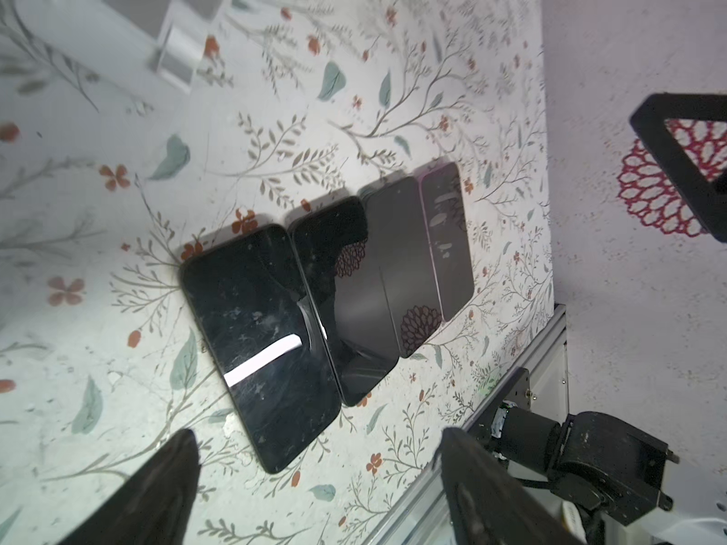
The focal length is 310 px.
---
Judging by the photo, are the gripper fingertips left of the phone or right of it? right
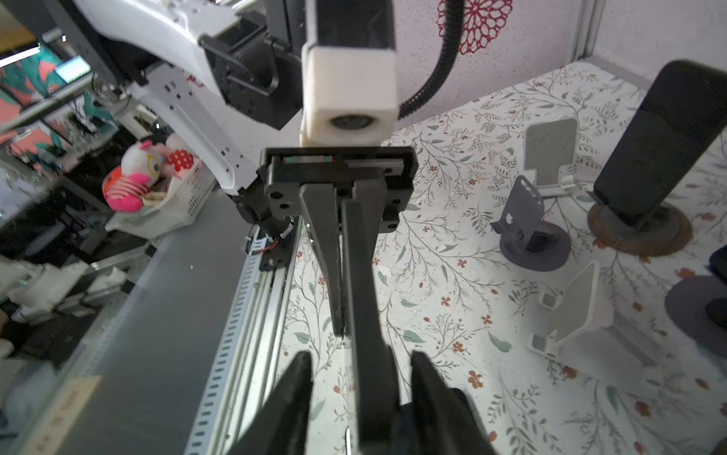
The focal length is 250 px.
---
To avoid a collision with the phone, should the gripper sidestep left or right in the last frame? left
